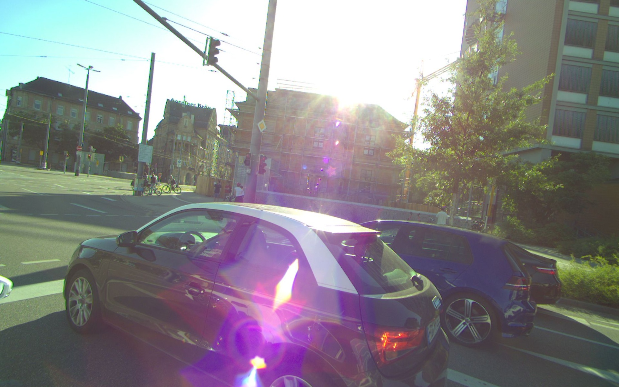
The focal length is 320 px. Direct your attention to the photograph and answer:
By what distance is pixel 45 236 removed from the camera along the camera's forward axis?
7.15 metres

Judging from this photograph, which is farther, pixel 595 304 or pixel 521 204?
pixel 521 204

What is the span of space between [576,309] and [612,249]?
12.9m

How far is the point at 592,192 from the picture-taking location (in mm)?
25121

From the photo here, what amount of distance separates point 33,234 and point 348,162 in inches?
1296

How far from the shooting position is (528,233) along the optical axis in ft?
73.5

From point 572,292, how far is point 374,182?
29477 millimetres

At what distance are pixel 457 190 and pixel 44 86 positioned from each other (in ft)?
311

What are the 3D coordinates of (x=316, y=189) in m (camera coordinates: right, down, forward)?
(0.60, -1.50, 37.73)

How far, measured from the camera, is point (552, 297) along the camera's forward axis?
5823 mm

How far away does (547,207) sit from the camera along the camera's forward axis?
24.6 metres

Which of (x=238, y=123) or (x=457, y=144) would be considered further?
(x=238, y=123)

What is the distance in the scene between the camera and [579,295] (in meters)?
7.74

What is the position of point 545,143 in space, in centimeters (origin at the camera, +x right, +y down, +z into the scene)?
(587, -141, 796)

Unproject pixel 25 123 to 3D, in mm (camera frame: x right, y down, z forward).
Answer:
(-58339, -15441, 65128)

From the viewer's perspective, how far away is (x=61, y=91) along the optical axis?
7508 cm

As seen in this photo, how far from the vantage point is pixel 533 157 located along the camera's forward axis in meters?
27.0

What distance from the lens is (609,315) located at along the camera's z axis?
6967 mm

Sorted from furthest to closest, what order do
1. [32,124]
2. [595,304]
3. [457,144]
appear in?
[32,124]
[457,144]
[595,304]

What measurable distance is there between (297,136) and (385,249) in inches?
1367

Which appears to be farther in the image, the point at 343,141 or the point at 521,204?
the point at 343,141

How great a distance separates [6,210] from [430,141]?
43.8ft

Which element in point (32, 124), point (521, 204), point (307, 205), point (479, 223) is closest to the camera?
point (307, 205)
